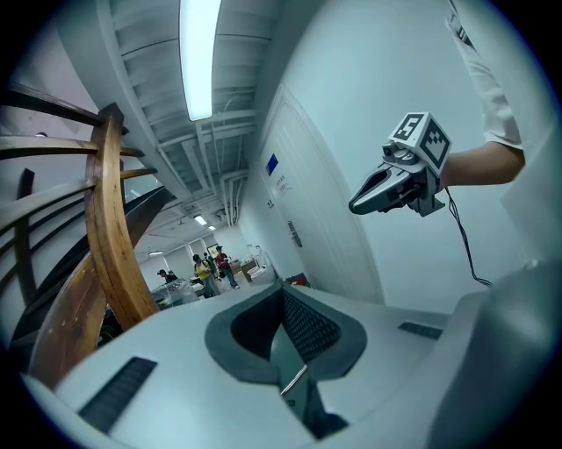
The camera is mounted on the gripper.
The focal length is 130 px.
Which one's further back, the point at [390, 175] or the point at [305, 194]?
The point at [305, 194], it's more distant.
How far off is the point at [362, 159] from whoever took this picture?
23.7 in from the camera.
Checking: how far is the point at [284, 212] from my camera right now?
I'd estimate 63.3 in.
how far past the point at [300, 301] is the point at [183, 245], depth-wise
Estimated 170.6 in.
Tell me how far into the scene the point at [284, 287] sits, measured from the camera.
About 3.9 in from the camera.
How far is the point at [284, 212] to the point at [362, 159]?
Straight line: 43.3 in.
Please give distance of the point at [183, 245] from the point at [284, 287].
Just about 228.5 in.
